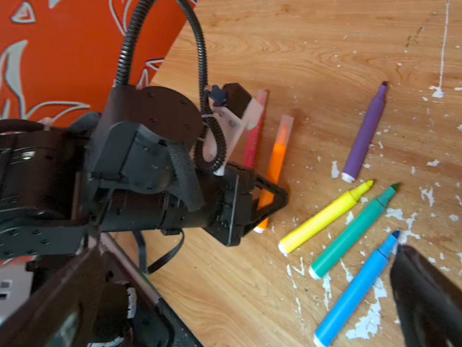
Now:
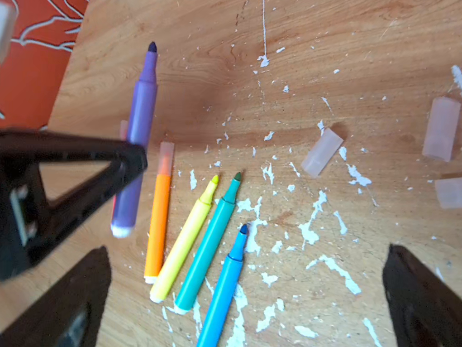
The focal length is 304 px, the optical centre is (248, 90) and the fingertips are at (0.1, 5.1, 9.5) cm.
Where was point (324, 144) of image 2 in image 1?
out of view
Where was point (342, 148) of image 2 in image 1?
out of view
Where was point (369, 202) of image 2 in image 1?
out of view
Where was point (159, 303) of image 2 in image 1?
[284, 260]
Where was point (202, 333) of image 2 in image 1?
[335, 304]
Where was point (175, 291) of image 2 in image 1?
[303, 257]
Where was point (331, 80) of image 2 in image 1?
out of view
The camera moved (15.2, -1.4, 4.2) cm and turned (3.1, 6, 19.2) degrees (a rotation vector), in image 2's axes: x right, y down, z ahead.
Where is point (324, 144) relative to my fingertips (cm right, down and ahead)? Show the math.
Same point in image 1: out of view, so can't triangulate
Depth by eye ≈ 23.9 cm
Right of the camera ≈ 6.0 cm
Down from the camera ≈ 3.9 cm
Offset = (right, down, depth) - fingertips = (6.0, 3.9, 23.9) - (0.1, 5.1, 9.5) = (5.9, -1.2, 14.4) cm
Would closing now pinch that exact spot? no
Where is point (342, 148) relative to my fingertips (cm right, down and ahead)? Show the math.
Same point in image 1: out of view, so can't triangulate
Depth by eye ≈ 23.9 cm
Right of the camera ≈ 7.4 cm
Down from the camera ≈ 4.2 cm
Offset = (right, down, depth) - fingertips = (7.4, 4.2, 23.9) - (0.1, 5.1, 9.5) = (7.3, -0.9, 14.4) cm
Would closing now pinch that exact spot? no
